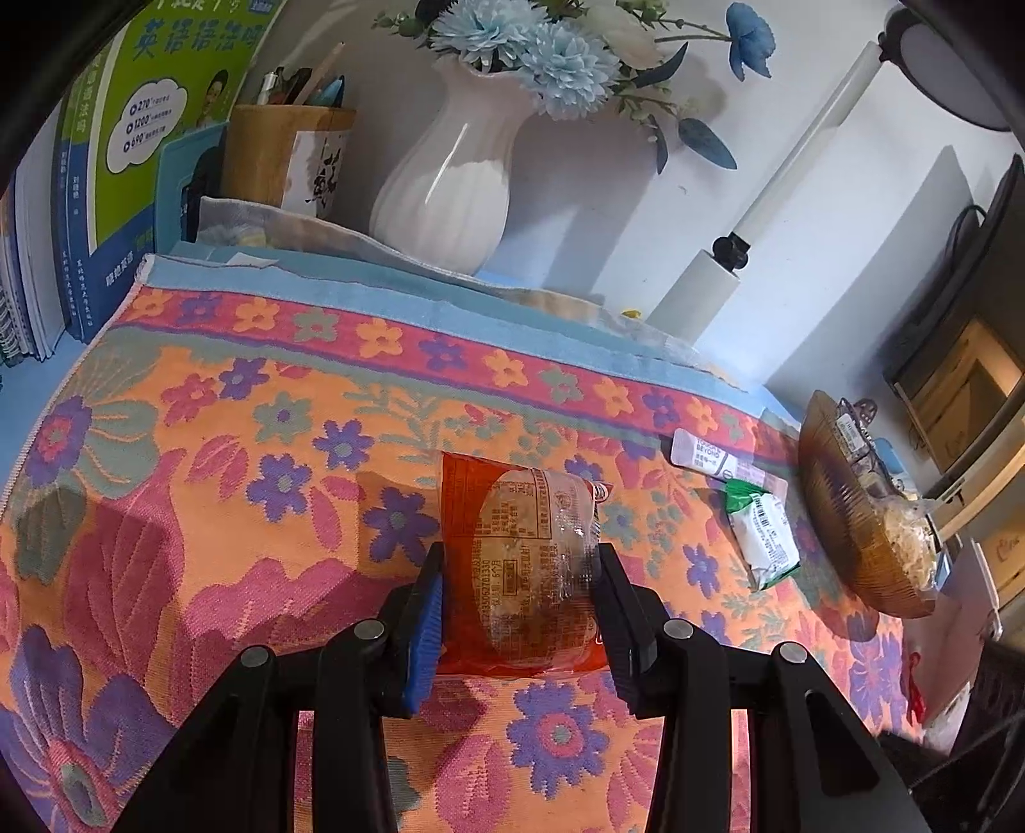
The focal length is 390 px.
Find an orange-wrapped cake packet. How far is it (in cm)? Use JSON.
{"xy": [521, 564], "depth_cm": 10.6}
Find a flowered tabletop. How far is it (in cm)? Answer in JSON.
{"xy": [268, 448], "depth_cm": 13.6}
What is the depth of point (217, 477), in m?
0.118
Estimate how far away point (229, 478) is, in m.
0.121
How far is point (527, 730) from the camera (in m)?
0.112
